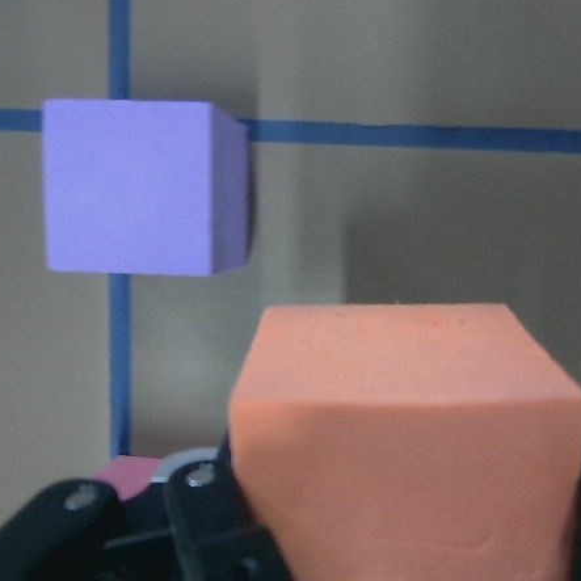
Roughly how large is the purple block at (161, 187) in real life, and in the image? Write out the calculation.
Real span ≈ 7.8 cm
Edges: (43, 187), (248, 187)
Apparent span = 248 − 43 = 205 px
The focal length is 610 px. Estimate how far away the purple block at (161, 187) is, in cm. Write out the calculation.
Distance from the camera = focal length × real span ÷ apparent span = 610 × 7.8 ÷ 205 = 23.2 cm
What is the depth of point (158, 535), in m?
0.10
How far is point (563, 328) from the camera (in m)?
0.26
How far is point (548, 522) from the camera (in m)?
0.11
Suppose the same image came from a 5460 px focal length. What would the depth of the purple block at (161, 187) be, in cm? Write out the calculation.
Distance from the camera = focal length × real span ÷ apparent span = 5460 × 7.8 ÷ 205 = 207.7 cm
